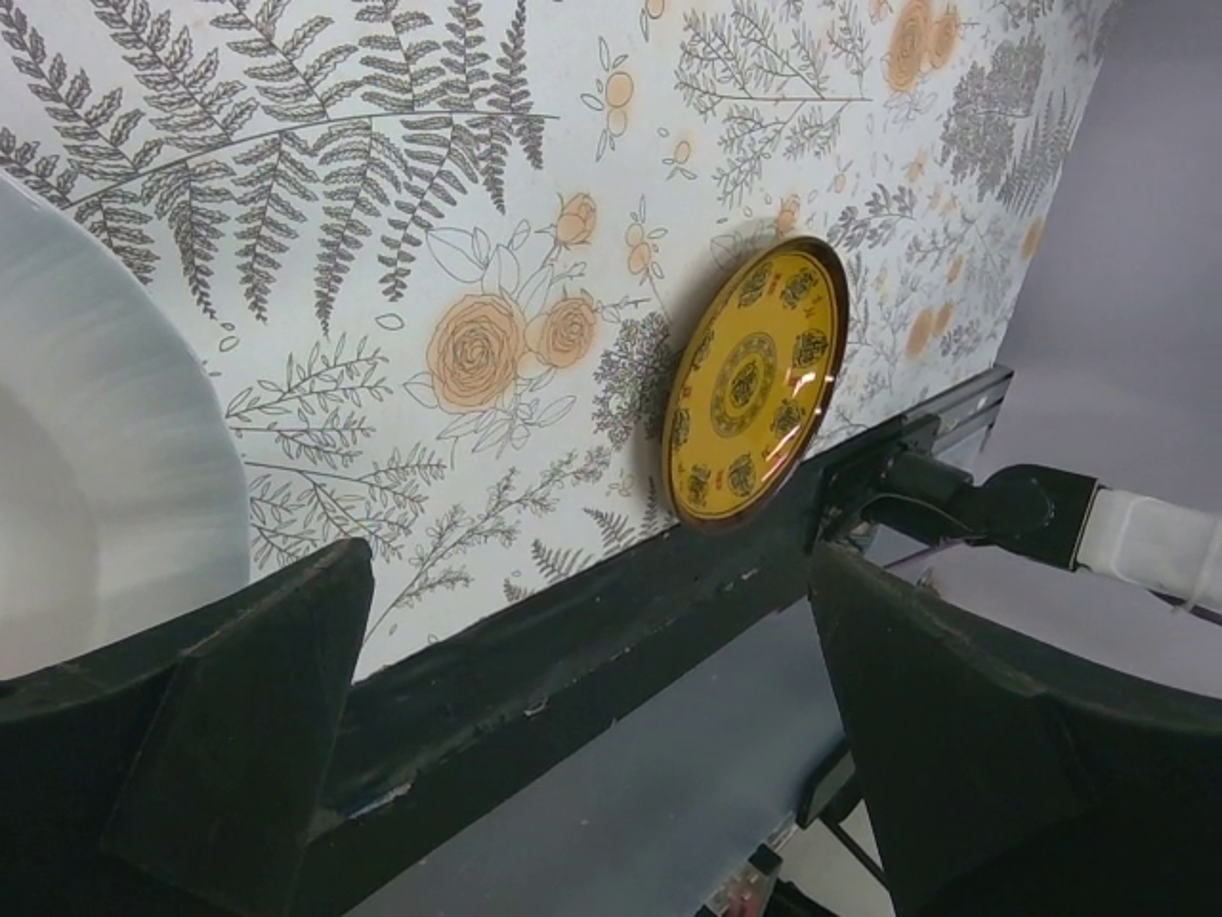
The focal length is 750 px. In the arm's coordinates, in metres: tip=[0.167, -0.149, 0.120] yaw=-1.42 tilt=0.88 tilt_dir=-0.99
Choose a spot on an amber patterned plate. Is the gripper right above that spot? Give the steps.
Amber patterned plate: pixel (766, 352)
Spot straight below the gripper: (316, 399)
Gap right in the image: about 0.232 m
Gap up in the image: about -0.055 m, ignoring height (the point only appears above the landing spot because of the viewpoint)
Image right, in the arm's axes = (cos(yaw), sin(yaw)) = (cos(-1.42), sin(-1.42)) = (0.150, -0.989)
Image up, in the arm's axes = (-sin(yaw), cos(yaw)) = (0.989, 0.150)
Move = gap right * image right + gap up * image up = 0.232 * (0.150, -0.989) + (-0.055) * (0.989, 0.150) = (-0.020, -0.238) m
Goal = tip + move = (0.167, -0.149) + (-0.020, -0.238) = (0.147, -0.387) m
Distance to move = sqrt((-0.020)^2 + (-0.238)^2) = 0.239 m
Lined up (within 0.02 m)? 0.239 >= 0.02, so no
